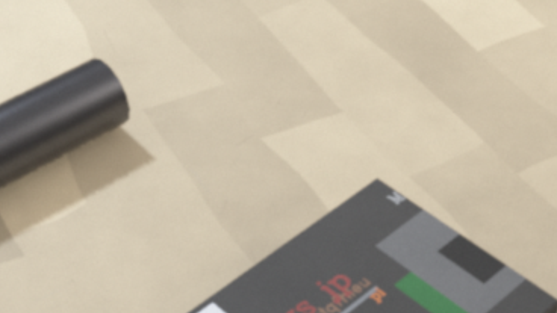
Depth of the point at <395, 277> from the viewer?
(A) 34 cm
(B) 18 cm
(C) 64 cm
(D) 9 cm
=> A
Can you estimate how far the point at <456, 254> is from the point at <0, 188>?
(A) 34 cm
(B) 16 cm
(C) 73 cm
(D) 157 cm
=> B
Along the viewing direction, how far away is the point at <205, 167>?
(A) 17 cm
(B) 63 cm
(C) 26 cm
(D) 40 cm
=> D
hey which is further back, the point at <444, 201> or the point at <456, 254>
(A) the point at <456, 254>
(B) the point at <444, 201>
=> B
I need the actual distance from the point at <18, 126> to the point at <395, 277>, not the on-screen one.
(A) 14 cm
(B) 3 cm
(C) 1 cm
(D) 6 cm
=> A
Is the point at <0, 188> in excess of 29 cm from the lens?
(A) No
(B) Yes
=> B
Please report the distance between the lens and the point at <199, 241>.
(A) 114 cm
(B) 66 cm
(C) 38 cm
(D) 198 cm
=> C
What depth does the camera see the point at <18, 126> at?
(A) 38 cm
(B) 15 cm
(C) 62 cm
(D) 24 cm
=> A
